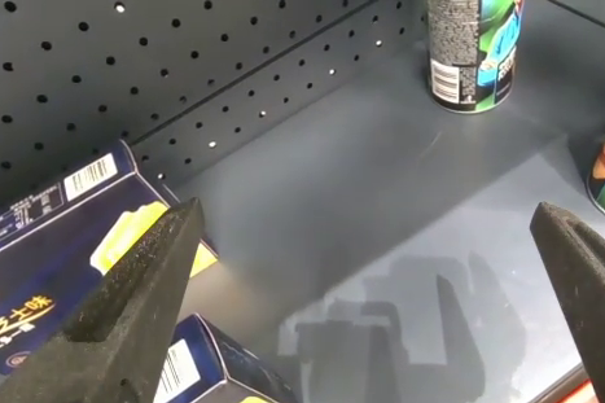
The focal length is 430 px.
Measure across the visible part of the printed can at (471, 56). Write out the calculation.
True size ~ 6.0 cm
Edges: (430, 56), (514, 56)
Size in pixels = 514 - 430 = 84 px
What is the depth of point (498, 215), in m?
0.28
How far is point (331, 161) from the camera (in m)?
0.34
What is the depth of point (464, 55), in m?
0.29
